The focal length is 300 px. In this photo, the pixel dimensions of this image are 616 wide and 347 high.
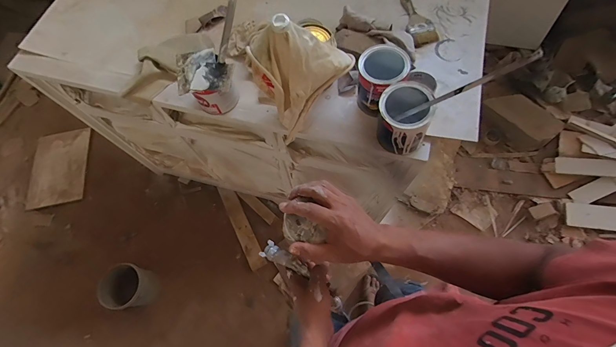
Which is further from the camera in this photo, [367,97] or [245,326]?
[245,326]

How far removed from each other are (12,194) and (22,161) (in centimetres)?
20.7

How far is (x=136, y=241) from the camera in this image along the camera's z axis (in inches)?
62.42

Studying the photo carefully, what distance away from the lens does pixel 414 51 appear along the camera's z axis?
791 millimetres

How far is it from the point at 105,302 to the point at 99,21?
42.06 inches

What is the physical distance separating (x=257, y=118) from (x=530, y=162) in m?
1.525

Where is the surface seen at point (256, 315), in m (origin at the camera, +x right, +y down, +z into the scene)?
(-0.239, 0.661, 1.398)

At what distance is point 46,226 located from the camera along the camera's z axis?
161.6 centimetres

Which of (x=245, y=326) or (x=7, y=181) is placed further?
(x=7, y=181)

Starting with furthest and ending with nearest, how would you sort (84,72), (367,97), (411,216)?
(411,216) > (84,72) > (367,97)

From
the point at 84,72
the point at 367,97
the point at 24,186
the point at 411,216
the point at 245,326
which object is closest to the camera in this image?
the point at 367,97

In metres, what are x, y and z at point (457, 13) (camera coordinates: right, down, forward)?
(0.421, -0.452, 0.844)

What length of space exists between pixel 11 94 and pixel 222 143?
77.76 inches

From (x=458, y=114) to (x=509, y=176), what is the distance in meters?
1.105

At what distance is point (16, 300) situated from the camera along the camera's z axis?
1.510m

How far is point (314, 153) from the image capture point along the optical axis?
0.927 m

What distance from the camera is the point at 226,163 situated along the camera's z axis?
1.204m

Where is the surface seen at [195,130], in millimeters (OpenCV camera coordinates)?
(-379, -143, 1006)

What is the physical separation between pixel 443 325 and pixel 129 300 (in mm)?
1363

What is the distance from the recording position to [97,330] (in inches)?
55.24

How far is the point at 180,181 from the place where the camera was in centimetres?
165.1

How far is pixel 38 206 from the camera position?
1656 mm

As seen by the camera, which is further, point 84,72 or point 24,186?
point 24,186
